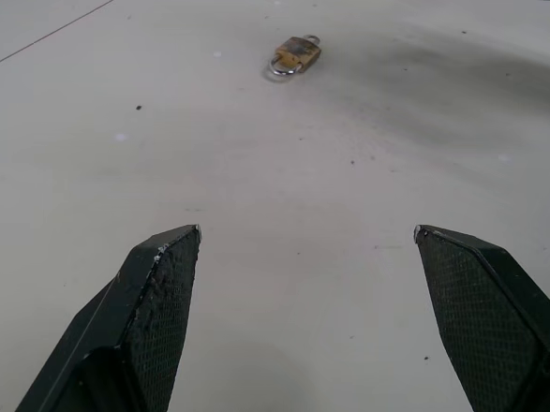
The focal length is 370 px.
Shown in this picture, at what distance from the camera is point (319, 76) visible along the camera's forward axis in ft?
0.799

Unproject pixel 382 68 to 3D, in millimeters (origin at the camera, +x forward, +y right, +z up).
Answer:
(253, 74, 95)

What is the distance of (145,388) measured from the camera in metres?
0.063

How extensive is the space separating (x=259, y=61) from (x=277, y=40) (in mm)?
29

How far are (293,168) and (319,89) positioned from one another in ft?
0.229

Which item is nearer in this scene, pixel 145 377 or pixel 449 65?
pixel 145 377

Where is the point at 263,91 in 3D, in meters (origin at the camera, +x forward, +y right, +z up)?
(0.231, -0.007, 0.072)

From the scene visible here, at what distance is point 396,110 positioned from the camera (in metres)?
0.230

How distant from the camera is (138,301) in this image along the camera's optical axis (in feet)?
0.208

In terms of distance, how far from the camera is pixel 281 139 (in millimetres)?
208

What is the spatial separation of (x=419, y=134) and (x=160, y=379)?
19.9cm

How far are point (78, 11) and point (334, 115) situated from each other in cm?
21.6

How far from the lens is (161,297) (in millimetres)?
71

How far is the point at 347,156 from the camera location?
0.204 metres

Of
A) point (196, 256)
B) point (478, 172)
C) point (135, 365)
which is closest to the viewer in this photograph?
point (135, 365)

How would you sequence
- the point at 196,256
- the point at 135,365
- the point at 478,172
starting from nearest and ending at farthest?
the point at 135,365 → the point at 196,256 → the point at 478,172

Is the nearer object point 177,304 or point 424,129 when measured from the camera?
point 177,304

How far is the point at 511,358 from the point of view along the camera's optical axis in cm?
6.3

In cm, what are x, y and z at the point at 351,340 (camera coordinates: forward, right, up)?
(12.6, 2.6, -4.6)

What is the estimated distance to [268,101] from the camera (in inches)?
8.87

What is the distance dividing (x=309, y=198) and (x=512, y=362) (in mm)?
126

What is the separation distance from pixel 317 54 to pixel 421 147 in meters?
0.097

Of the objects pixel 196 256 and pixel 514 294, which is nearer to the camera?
pixel 514 294
